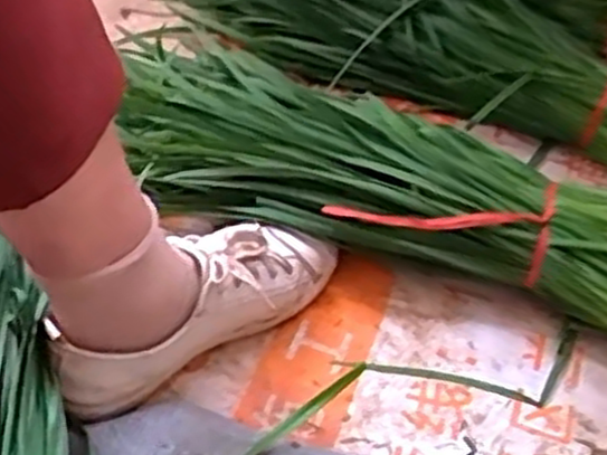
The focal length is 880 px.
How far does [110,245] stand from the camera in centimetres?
49.2

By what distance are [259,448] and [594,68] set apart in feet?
1.446

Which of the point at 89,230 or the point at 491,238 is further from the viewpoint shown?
the point at 491,238

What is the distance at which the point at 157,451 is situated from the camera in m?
0.546

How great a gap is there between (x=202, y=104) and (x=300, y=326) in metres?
0.196

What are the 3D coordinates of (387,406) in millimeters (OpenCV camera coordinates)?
(58, 124, 608)

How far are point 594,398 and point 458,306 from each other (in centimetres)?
11.7

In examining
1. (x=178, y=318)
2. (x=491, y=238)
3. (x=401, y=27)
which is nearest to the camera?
(x=178, y=318)

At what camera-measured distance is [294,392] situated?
0.609m

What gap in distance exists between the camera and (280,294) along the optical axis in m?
0.629

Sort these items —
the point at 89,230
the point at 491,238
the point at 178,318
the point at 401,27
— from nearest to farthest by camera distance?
the point at 89,230 < the point at 178,318 < the point at 491,238 < the point at 401,27

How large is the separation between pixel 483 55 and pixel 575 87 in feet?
0.274

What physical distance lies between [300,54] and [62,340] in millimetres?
403

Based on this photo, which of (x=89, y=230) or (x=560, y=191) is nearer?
(x=89, y=230)

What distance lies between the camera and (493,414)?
0.604 metres

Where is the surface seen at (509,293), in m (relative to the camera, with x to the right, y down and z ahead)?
(0.158, 0.051, 0.673)

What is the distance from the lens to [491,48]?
2.546 feet

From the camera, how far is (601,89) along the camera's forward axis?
74.8 centimetres

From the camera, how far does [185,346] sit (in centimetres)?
57.1

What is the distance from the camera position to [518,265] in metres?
0.637

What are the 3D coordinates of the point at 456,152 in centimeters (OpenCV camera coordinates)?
(11.6, -5.7, 66.9)

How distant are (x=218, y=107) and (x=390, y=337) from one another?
22.6 centimetres
